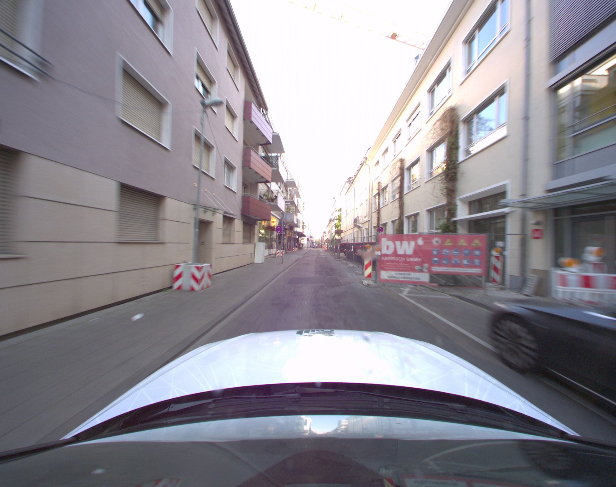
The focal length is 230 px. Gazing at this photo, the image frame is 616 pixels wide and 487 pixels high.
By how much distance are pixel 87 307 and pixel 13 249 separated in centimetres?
151

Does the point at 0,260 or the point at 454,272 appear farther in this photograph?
the point at 454,272

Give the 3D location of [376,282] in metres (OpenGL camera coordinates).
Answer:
(2.48, -1.52, -8.88)

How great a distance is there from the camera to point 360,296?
7.10 m

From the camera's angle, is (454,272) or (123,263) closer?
(123,263)

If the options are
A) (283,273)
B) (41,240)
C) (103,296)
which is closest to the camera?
(41,240)

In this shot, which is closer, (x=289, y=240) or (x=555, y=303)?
(x=555, y=303)

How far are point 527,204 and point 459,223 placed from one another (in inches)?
154

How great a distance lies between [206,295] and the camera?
7.01 metres

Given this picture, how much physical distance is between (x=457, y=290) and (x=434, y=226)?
6.60 meters

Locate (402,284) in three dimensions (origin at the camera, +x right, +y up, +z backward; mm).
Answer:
(3287, -1532, -8424)

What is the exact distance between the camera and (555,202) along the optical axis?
7203 mm

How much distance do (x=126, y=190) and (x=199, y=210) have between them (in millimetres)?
2065

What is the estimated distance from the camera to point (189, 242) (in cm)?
808

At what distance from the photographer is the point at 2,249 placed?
343cm

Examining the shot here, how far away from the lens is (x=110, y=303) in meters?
5.02

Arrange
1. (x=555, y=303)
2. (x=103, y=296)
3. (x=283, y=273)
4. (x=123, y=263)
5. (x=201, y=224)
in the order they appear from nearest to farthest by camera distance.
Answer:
(x=555, y=303) → (x=103, y=296) → (x=123, y=263) → (x=201, y=224) → (x=283, y=273)

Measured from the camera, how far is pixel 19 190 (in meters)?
3.62

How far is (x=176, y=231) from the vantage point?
730 centimetres

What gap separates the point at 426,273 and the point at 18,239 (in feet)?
32.2

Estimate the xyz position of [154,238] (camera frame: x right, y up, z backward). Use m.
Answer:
(-4.59, 0.09, -6.69)

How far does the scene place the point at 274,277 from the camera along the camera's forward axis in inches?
443

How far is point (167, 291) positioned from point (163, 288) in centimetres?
17
